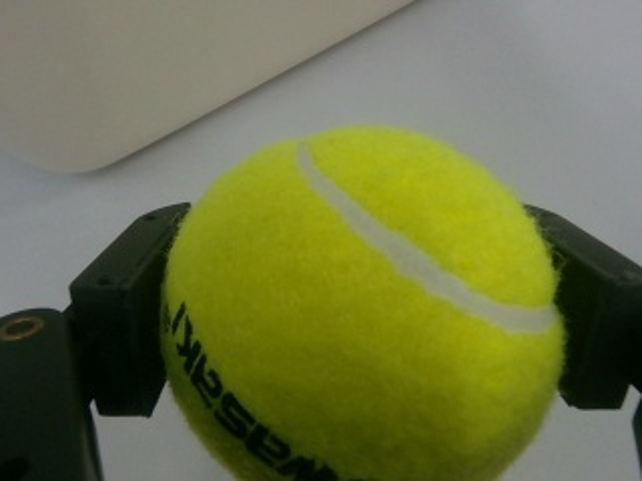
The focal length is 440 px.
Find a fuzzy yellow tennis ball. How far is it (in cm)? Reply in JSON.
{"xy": [364, 331], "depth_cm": 5.7}
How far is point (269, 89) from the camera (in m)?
0.200
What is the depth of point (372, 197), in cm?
6.3
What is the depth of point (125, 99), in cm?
15.7
